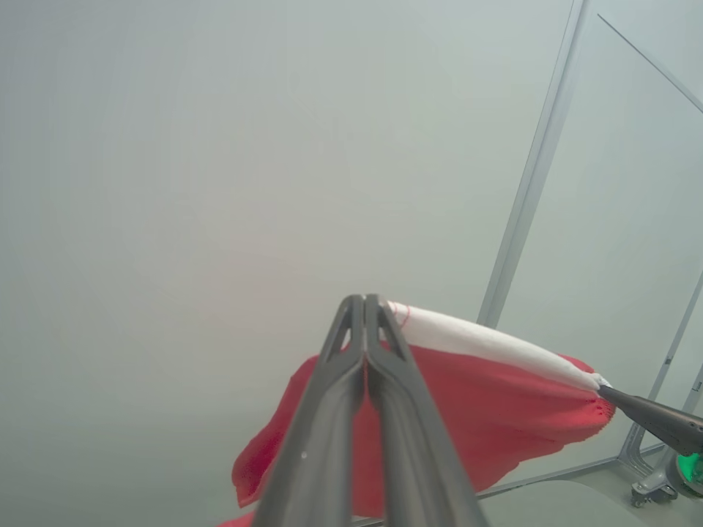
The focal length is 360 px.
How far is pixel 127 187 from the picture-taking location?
425 mm

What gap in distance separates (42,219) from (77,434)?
0.294 metres

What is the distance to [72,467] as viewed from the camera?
503 mm

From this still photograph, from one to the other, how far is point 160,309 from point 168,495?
0.318m

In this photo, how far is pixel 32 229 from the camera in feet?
1.320

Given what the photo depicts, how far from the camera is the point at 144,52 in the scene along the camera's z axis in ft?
1.274

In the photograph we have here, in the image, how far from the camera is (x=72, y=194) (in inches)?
16.01

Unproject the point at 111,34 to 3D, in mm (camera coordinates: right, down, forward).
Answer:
(-252, -240, 372)

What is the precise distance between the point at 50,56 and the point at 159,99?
104 mm

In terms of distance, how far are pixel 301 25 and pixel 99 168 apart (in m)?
0.291

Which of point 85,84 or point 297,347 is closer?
point 85,84

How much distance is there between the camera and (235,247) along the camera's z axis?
0.497m

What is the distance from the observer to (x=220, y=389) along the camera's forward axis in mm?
555

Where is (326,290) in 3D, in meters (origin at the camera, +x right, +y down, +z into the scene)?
(-0.040, 0.042, 0.572)

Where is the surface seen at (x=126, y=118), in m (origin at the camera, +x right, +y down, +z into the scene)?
(-0.250, -0.162, 0.403)

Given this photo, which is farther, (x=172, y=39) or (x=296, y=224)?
(x=296, y=224)

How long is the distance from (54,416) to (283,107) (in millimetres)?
498

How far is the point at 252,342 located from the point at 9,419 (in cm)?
30.5

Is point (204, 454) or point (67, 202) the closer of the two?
point (67, 202)

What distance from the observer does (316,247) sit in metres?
0.544

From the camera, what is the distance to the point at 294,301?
0.558 meters
